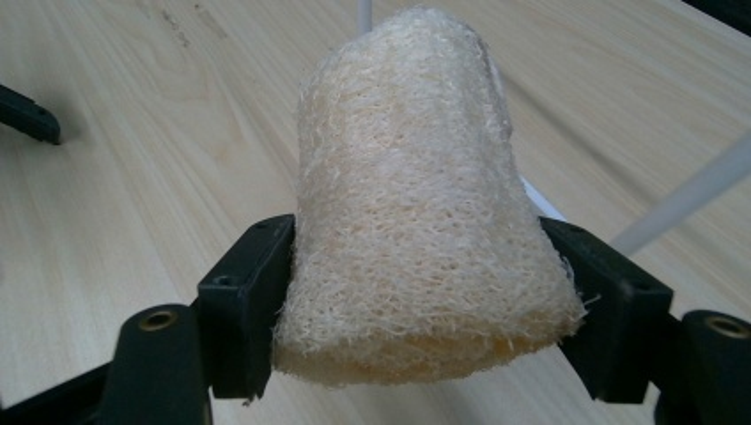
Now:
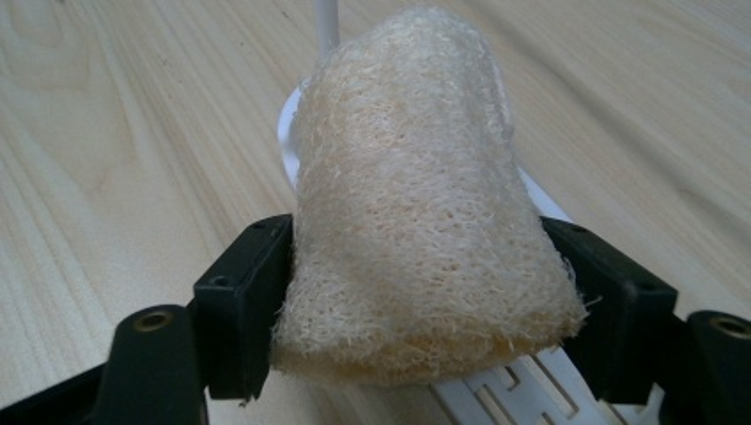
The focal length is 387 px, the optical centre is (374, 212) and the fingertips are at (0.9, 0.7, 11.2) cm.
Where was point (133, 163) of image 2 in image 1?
[242, 142]
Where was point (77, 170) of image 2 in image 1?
[207, 147]
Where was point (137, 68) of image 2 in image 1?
[237, 85]
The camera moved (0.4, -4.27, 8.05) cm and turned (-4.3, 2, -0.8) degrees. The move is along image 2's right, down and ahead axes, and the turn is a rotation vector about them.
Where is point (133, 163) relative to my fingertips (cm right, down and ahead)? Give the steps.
Same point in image 1: (242, 142)
Lens distortion: small
Without the rotation = (242, 142) rotated by (4.3, -2, 0.8) degrees = (226, 108)
Parallax in x = 226 - 133 = 93 px
Pixels from centre = 226 - 374 = -148 px
Depth = (focal length * move right - pixels from centre * move ahead) / parallax = (387 * 0.4 - (-148) * 8.05) / 93 = (154.8 - (-1191.4)) / 93 = 1346.2 / 93 = 14.5 cm
Right of the camera = (x - centre x) * depth / focal length = (133 - 374) * 14.5 / 387 = -9.0 cm
Down from the camera = (y - centre y) * depth / focal length = (163 - 212) * 14.5 / 387 = -1.8 cm
Offset = (right, down, depth) - fingertips = (-9.0, -1.8, 14.5) - (0.9, 0.7, 11.2) = (-9.9, -2.5, 3.3) cm
Would closing now pinch that exact spot? no
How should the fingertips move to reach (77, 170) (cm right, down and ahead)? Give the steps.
Same point in image 1: (207, 147)
Lens distortion: small
Without the rotation = (207, 147) rotated by (4.3, -2, 0.8) degrees = (189, 113)
Parallax in x = 189 - 77 = 112 px
Pixels from centre = 189 - 374 = -185 px
Depth = (focal length * move right - pixels from centre * move ahead) / parallax = (387 * 0.4 - (-185) * 8.05) / 112 = (154.8 - (-1489.25)) / 112 = 1644.05 / 112 = 14.7 cm
Right of the camera ≈ -11.5 cm
Down from the camera ≈ -1.6 cm
Offset = (right, down, depth) - fingertips = (-11.5, -1.6, 14.7) - (0.9, 0.7, 11.2) = (-12.4, -2.3, 3.5) cm
Would closing now pinch that exact spot? no
